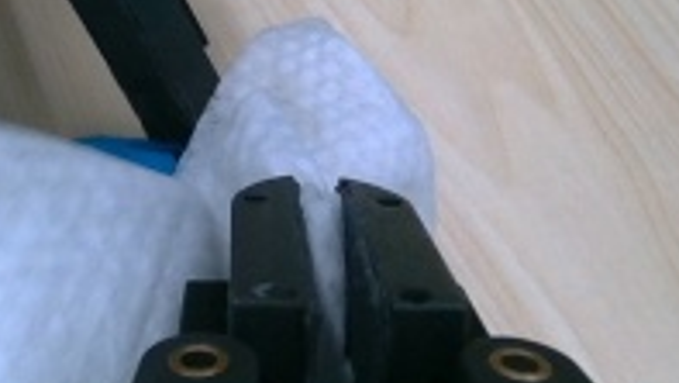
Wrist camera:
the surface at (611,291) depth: 15.9 cm
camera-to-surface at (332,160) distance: 10.0 cm
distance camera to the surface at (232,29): 16.7 cm
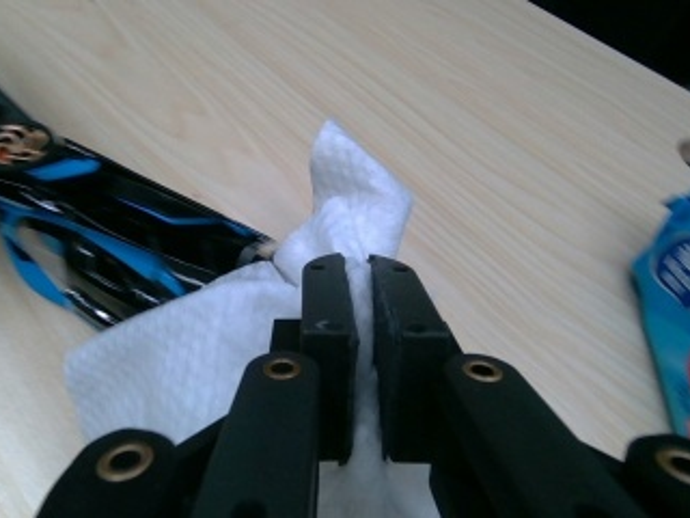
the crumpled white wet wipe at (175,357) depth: 9.7 cm
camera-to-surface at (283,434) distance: 5.3 cm
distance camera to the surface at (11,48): 24.7 cm
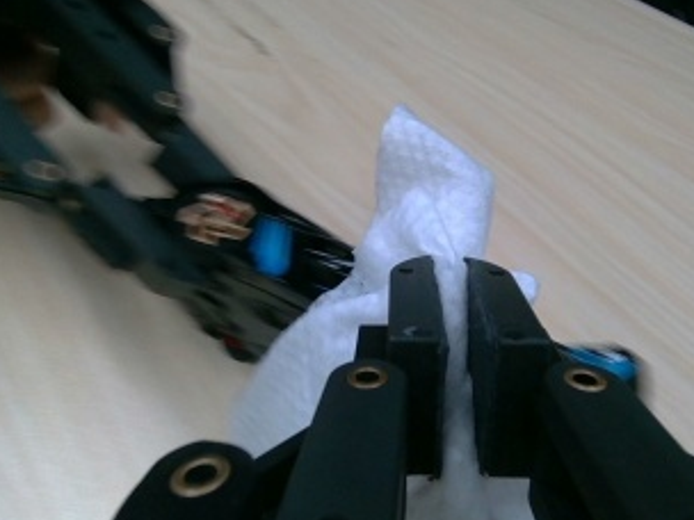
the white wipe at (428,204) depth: 12.0 cm
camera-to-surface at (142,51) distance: 16.0 cm
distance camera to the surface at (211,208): 13.9 cm
